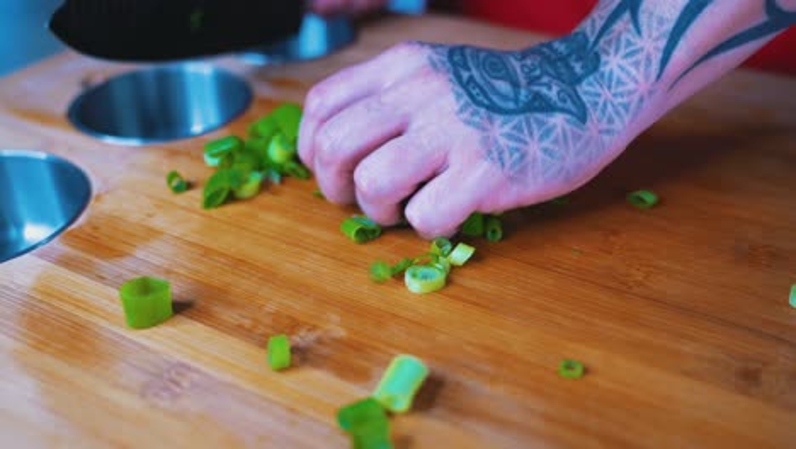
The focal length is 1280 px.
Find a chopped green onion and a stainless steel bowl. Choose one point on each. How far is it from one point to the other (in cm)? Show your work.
Chopped green onion: pixel (400, 383), depth: about 43.9 cm
Stainless steel bowl: pixel (160, 104), depth: about 69.6 cm
Offset across the image: about 17.7 cm
Depth offset = 69.6 - 43.9 = 25.7 cm
Total distance = sqrt(offset across the image^2 + depth offset^2) = sqrt(17.7^2 + 25.7^2) = 31.2 cm
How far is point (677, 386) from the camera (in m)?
0.44
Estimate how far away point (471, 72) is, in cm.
52.4
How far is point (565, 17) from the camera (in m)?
0.75
